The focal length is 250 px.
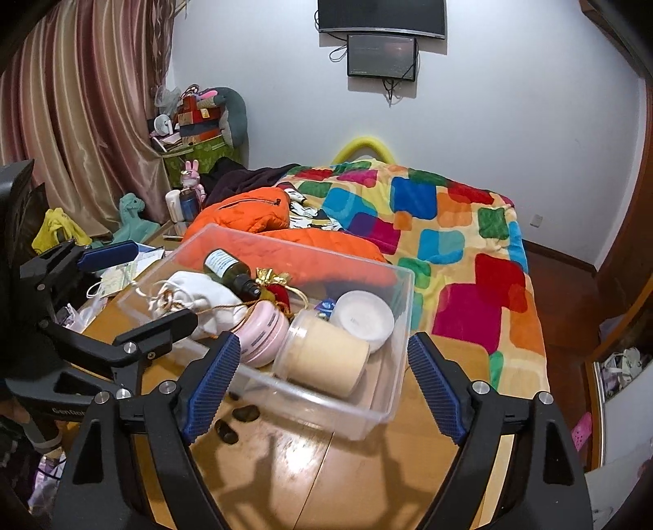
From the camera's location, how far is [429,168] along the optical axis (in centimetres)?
143.4

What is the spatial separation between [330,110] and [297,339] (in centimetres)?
161.9

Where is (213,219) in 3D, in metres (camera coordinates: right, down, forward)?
(-0.207, -0.097, 0.442)

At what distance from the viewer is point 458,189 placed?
675mm

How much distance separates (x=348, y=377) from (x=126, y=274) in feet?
2.789

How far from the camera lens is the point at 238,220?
0.427m

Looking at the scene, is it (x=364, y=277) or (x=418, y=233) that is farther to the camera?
(x=418, y=233)

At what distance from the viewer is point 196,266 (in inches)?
11.48

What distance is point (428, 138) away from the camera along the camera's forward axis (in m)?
1.307

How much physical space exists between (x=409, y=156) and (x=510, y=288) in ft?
4.114

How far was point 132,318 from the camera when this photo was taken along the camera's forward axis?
0.592ft

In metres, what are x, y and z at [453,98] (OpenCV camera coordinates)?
(0.769, -1.009, 1.074)

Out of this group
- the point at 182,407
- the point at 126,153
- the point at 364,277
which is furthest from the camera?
the point at 126,153

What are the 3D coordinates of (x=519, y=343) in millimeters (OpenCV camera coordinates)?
(385, 141, 366)

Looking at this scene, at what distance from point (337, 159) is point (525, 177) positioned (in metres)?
1.312

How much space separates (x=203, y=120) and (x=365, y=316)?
5.759ft

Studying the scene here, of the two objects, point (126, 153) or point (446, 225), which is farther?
point (126, 153)

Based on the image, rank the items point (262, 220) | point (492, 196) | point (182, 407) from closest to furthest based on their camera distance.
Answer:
point (182, 407) → point (262, 220) → point (492, 196)

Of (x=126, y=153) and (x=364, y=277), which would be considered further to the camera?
(x=126, y=153)

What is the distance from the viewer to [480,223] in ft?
1.889

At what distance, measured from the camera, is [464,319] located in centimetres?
42.9

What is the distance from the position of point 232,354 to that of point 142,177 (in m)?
1.979

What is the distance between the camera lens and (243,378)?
0.520 ft
